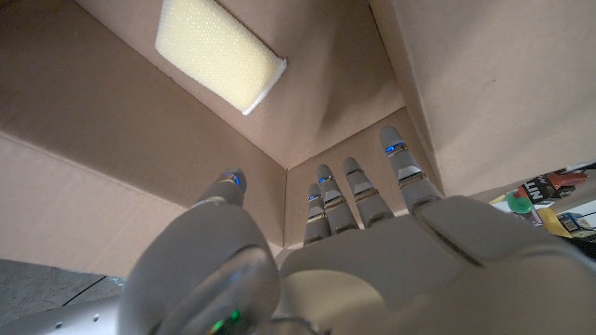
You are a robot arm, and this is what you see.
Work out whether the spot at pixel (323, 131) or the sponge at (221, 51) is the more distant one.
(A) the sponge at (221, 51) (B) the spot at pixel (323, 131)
(B) the spot at pixel (323, 131)

